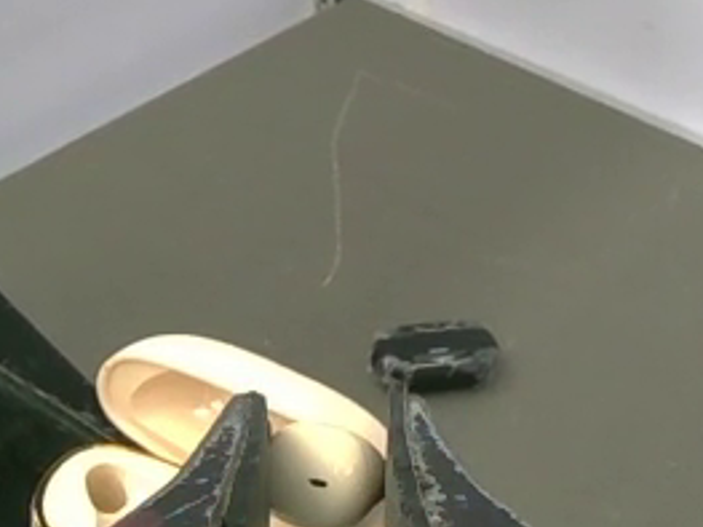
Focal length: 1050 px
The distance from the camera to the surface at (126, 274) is 63.0 cm.
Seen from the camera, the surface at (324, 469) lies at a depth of 15.0 cm.
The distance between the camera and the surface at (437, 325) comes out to 56.4 cm.
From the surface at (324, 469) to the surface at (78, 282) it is 50.1 cm.
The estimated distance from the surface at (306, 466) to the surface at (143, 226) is 53.1 cm.
